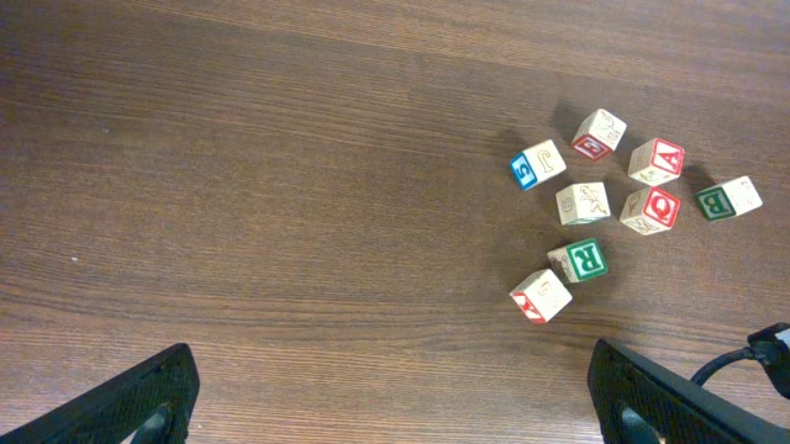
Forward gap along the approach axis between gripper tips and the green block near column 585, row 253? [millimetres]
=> Looks like 215 mm.
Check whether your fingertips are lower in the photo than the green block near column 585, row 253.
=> Yes.
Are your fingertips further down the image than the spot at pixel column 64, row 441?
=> No.
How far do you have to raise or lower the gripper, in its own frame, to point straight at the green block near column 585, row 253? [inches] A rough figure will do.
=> Move 4 in down.
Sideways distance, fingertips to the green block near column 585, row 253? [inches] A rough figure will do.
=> From here, 6 in right.
